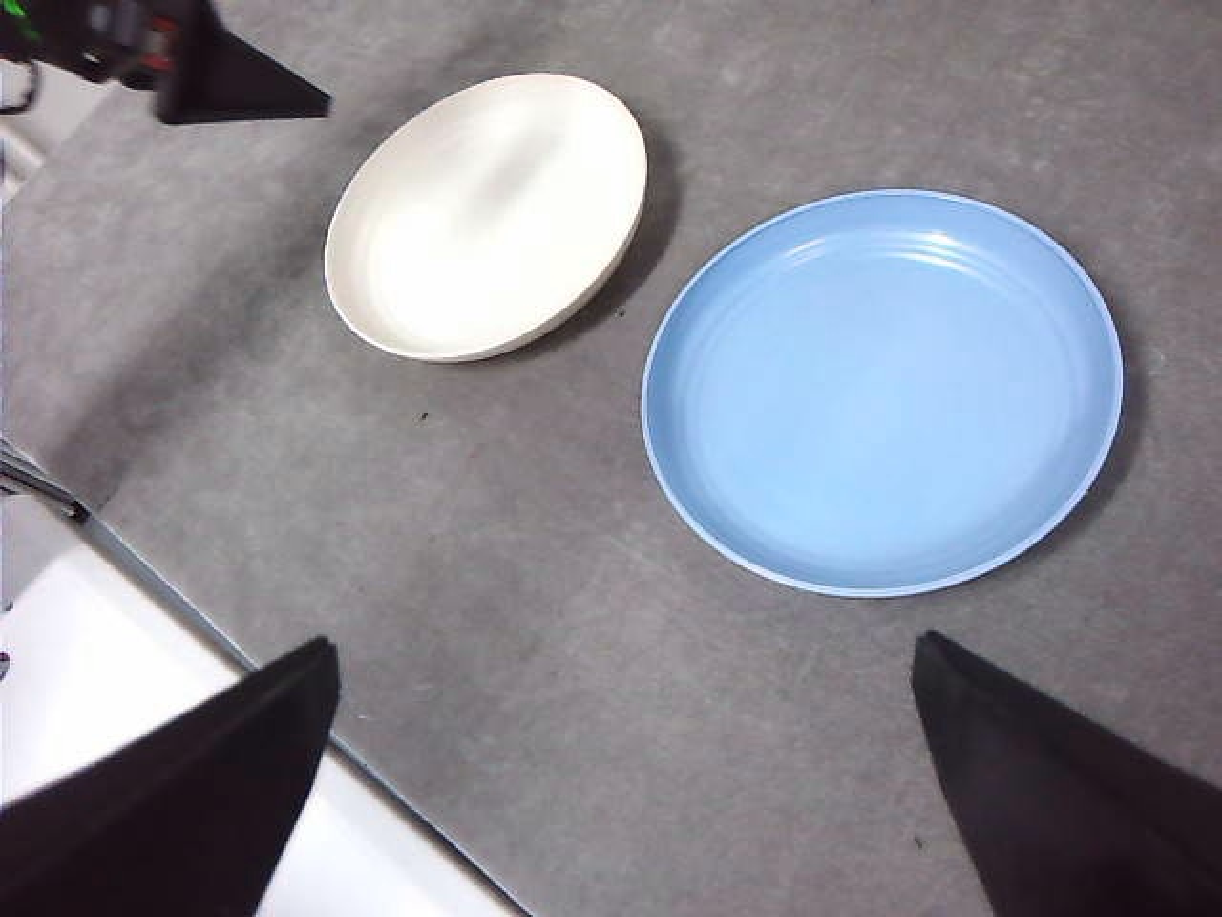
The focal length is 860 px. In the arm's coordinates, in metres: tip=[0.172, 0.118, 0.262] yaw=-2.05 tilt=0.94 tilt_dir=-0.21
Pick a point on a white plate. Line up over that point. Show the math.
White plate: at (485, 220)
Spot straight below the gripper: (848, 846)
Gap right in the picture ≈ -0.168 m
Gap up in the picture ≈ 0.344 m
Picture right, in the arm's axes = (cos(yaw), sin(yaw)) = (cos(-2.05), sin(-2.05)) = (-0.461, -0.887)
Picture up, in the arm's axes = (-sin(yaw), cos(yaw)) = (0.887, -0.461)
Move = gap right * picture right + gap up * picture up = -0.168 * (-0.461, -0.887) + 0.344 * (0.887, -0.461) = (0.383, -0.010) m
Goal = tip + move = (0.172, 0.118) + (0.383, -0.010) = (0.555, 0.108) m
Distance to move = sqrt(0.383^2 + (-0.010)^2) = 0.383 m
Lined up already (within 0.02 m)? 0.383 >= 0.02, so no
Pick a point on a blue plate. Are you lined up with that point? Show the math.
Blue plate: at (881, 400)
Spot straight below the gripper: (848, 846)
Gap right in the picture ≈ 0.039 m
Gap up in the picture ≈ 0.181 m
Picture right, in the arm's axes = (cos(yaw), sin(yaw)) = (cos(-2.05), sin(-2.05)) = (-0.461, -0.887)
Picture up, in the arm's axes = (-sin(yaw), cos(yaw)) = (0.887, -0.461)
Move = gap right * picture right + gap up * picture up = 0.039 * (-0.461, -0.887) + 0.181 * (0.887, -0.461) = (0.143, -0.118) m
Goal = tip + move = (0.172, 0.118) + (0.143, -0.118) = (0.315, 0.000) m
Distance to move = sqrt(0.143^2 + (-0.118)^2) = 0.185 m
Lined up (within 0.02 m)? 0.185 >= 0.02, so no
